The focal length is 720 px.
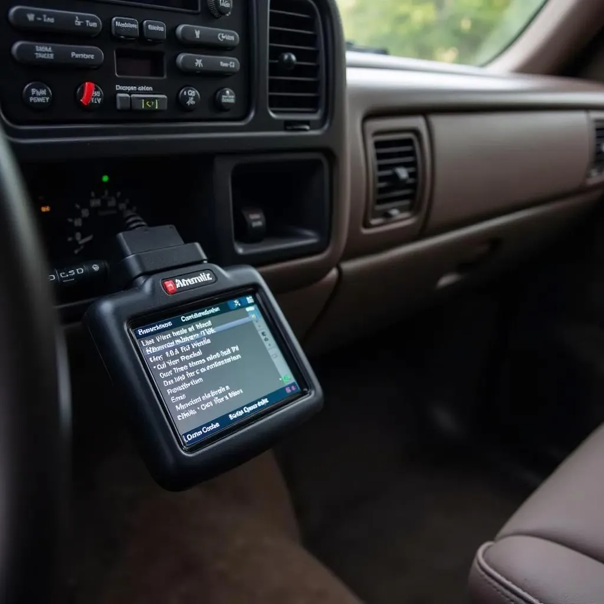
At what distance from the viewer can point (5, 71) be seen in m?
0.60

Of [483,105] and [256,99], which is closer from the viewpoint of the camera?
[256,99]

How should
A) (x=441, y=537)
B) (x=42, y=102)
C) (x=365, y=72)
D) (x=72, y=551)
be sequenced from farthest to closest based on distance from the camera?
1. (x=441, y=537)
2. (x=365, y=72)
3. (x=42, y=102)
4. (x=72, y=551)

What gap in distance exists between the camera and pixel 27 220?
1.18 ft

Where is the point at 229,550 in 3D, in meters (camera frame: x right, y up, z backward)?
(-0.13, -0.43, -1.25)

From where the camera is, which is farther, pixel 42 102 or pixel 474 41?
pixel 474 41

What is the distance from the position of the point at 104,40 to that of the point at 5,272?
0.38m

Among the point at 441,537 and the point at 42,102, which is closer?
the point at 42,102

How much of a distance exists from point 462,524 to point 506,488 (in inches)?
7.2

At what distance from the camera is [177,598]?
1158mm

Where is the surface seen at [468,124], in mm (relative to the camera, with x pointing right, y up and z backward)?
(276, 296, -1199)

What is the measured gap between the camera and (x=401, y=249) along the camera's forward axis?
117cm

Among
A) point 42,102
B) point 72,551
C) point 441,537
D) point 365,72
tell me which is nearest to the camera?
point 72,551

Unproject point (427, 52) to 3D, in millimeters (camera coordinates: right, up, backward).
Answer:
(265, 527, -1522)

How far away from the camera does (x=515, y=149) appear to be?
1293mm

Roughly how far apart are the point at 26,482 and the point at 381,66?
1.10 metres

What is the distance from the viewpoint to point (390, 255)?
1.15 metres

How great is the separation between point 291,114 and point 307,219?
14 cm

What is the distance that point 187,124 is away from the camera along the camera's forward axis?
2.37ft

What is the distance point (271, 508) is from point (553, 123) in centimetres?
93

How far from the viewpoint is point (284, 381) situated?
703 mm

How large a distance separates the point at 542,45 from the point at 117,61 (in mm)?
1360

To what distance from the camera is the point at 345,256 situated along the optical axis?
3.48ft
